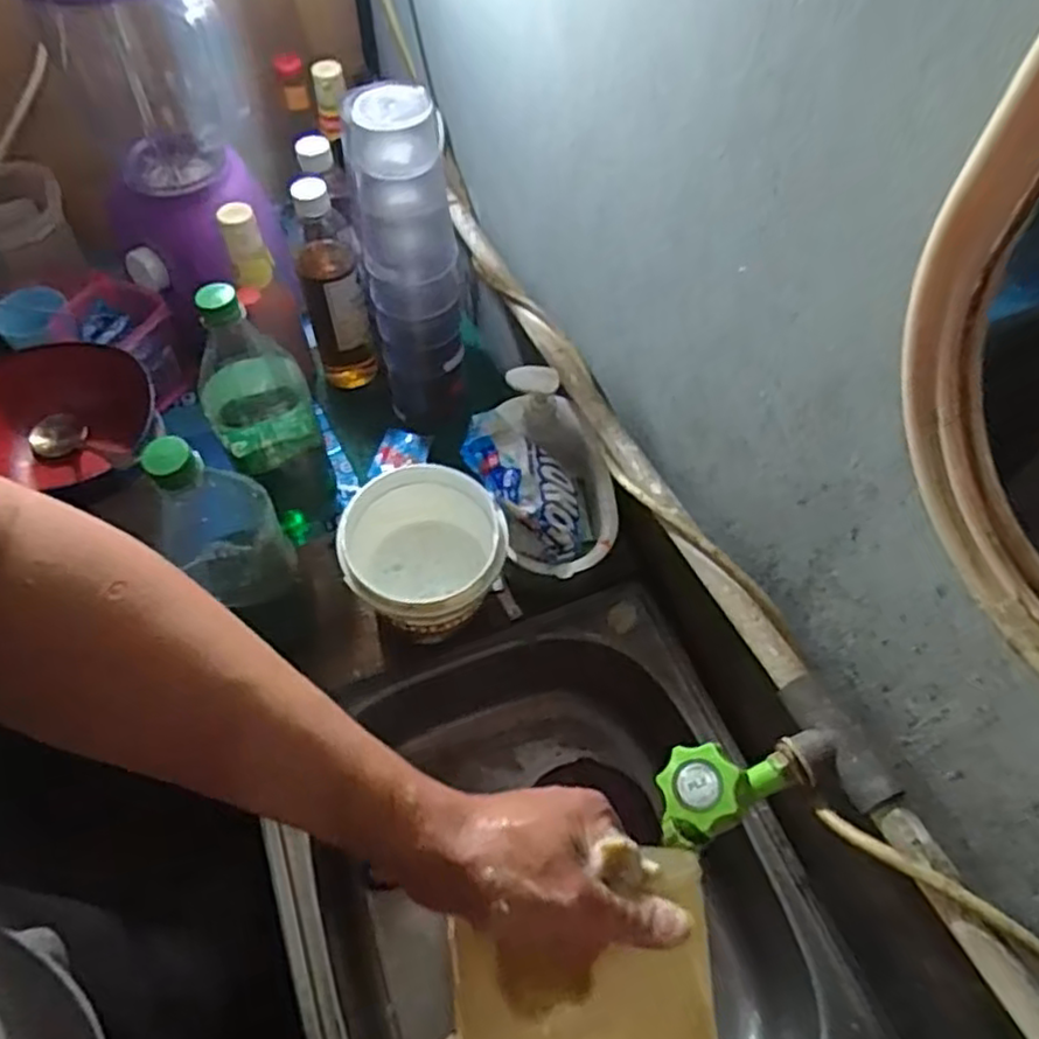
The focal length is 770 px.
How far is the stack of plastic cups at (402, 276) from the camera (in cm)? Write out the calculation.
Endpoints: (386, 81), (429, 431)
Actual size ≈ 33.8 cm
Size in the image = √((429 − 386)² + (431 − 81)²) = 353 px
Depth = focal length × actual size ÷ size in the image = 770 × 33.8 ÷ 353 = 73.7 cm
